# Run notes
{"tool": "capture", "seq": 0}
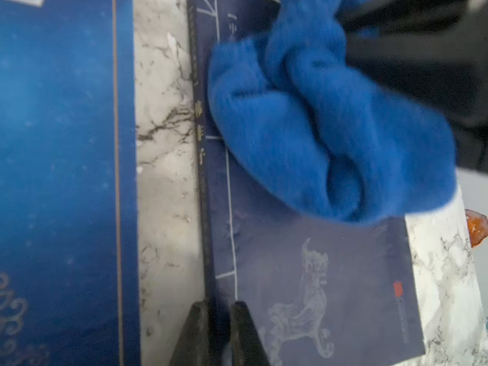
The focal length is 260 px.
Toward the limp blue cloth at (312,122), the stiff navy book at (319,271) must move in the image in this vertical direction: up.
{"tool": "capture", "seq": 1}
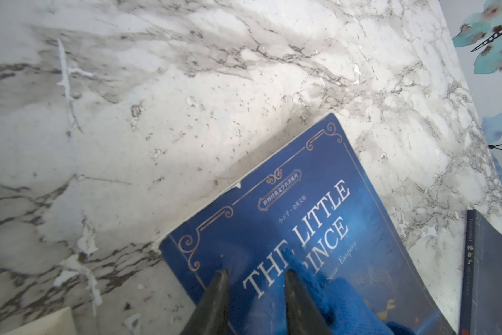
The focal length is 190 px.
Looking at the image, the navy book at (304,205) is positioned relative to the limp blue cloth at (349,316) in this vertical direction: up.
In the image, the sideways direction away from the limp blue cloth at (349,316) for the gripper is left.
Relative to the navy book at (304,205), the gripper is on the left.
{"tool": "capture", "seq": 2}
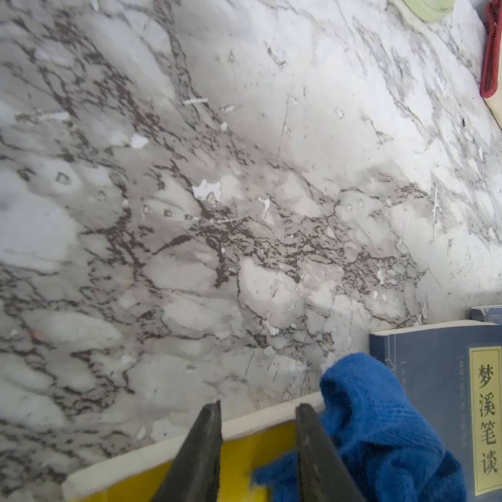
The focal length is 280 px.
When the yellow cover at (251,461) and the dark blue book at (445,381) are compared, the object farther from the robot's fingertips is the dark blue book.
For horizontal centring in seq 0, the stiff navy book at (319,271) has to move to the left.
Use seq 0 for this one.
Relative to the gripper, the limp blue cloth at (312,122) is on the right.
